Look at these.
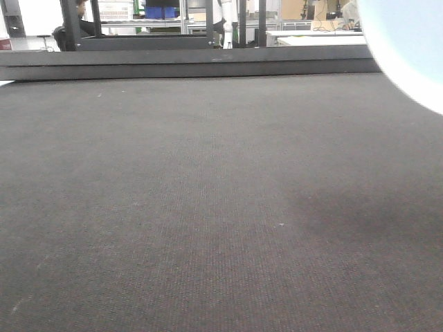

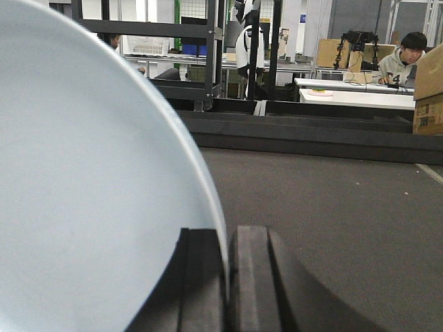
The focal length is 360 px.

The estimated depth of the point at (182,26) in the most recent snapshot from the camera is 62.5 in.
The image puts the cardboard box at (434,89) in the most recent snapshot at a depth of 39.5 in.
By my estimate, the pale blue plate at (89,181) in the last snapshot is 6.0 in from the camera.
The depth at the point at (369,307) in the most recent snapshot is 17.4 in.
